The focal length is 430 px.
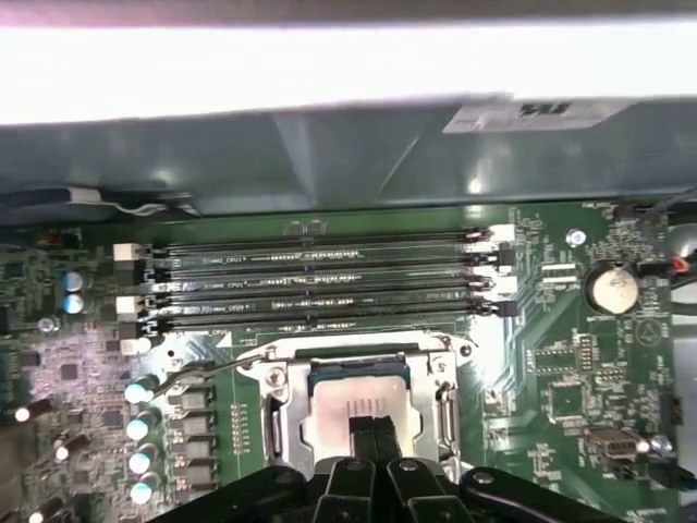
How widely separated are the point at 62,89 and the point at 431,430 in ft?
0.58

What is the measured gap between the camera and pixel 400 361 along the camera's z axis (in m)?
0.18

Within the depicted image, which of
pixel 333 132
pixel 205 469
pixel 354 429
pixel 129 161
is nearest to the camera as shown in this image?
pixel 333 132

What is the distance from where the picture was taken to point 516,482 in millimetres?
104

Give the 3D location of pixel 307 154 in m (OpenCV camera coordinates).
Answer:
(-0.009, -0.027, 0.103)

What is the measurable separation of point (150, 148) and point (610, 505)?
23.1 centimetres

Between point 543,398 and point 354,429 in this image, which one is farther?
point 543,398

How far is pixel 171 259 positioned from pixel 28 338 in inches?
2.72

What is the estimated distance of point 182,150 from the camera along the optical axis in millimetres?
100

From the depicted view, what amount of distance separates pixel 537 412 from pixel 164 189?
0.581ft

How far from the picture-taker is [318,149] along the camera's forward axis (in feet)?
0.33

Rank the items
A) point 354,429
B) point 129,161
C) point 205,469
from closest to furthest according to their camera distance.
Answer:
point 129,161, point 354,429, point 205,469

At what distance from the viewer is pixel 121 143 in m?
0.09

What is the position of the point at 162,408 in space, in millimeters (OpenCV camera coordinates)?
(-78, 60, 182)

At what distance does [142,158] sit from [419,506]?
10.2 cm

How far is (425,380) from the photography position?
7.09 inches

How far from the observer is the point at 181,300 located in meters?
0.18

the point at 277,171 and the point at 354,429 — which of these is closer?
the point at 277,171

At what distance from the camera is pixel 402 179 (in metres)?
0.13

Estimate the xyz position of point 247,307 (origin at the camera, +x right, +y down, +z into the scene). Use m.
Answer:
(-0.042, 0.018, 0.183)

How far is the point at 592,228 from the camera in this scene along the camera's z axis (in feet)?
0.62

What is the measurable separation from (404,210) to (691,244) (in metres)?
0.14

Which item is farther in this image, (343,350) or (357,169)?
(343,350)
